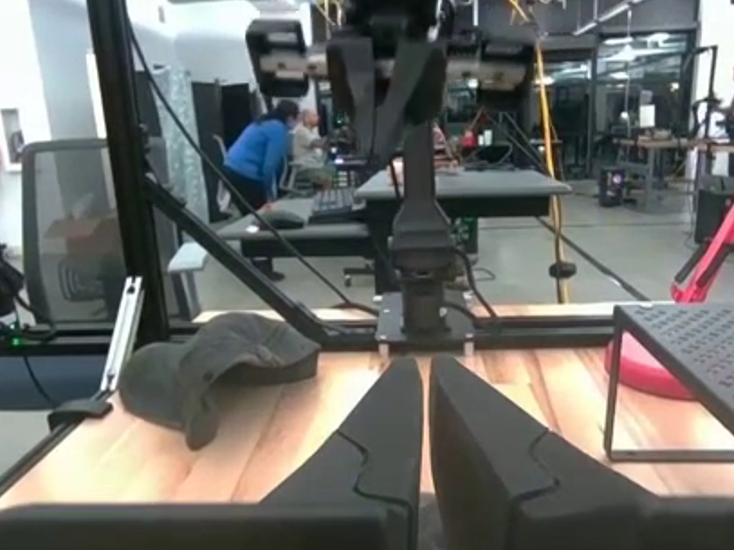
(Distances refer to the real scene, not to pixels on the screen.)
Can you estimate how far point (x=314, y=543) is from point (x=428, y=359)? approx. 69 cm
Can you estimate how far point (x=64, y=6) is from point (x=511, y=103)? approx. 487 cm
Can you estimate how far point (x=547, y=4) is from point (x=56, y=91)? approx. 387 cm
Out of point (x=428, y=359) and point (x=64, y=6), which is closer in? point (x=428, y=359)
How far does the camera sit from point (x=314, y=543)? approx. 3 cm
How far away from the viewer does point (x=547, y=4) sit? approx. 483 cm
